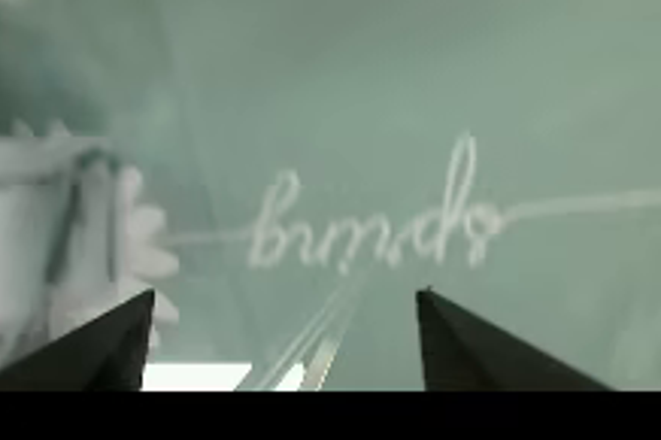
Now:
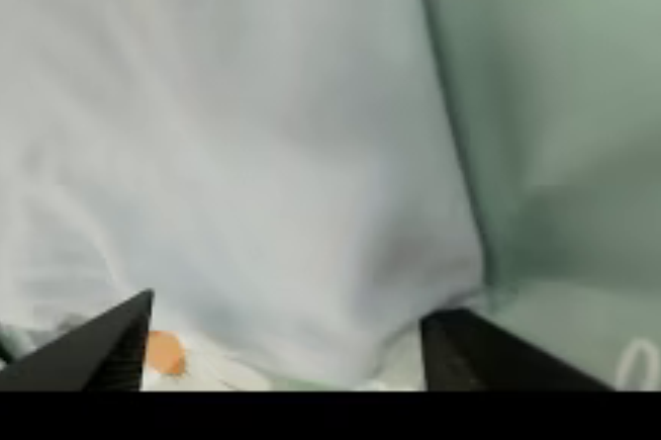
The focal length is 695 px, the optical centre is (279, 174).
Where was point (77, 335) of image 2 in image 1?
on the gripper
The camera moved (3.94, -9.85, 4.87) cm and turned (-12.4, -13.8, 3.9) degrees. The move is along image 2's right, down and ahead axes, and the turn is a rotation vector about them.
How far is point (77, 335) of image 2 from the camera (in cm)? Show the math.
Match in image 1: it moves with the camera, so can't triangulate
Depth ~ 15.8 cm
